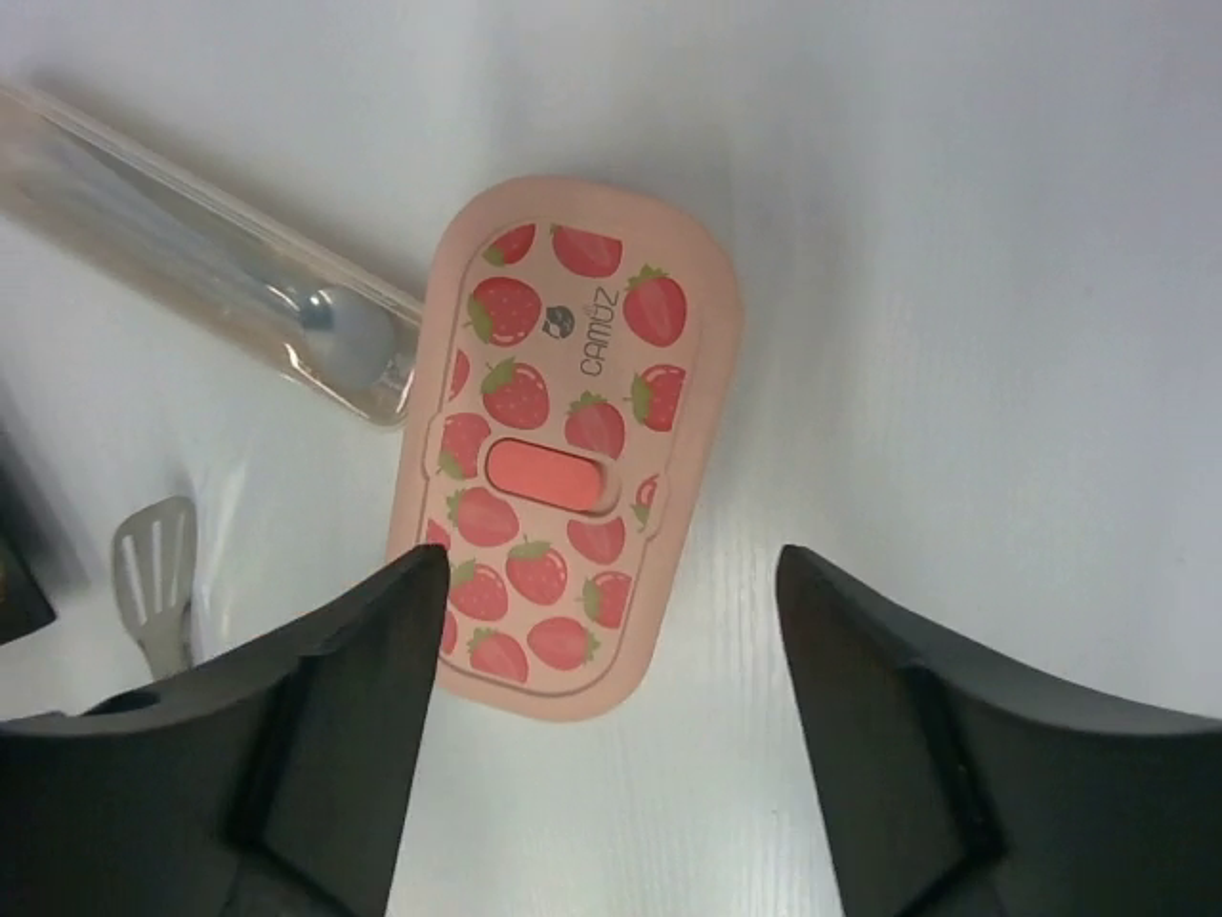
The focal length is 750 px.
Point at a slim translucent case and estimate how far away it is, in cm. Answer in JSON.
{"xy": [325, 323], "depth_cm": 29.0}
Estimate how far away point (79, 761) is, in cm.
5.0
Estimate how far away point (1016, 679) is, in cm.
8.4
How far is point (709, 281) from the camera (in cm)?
22.6
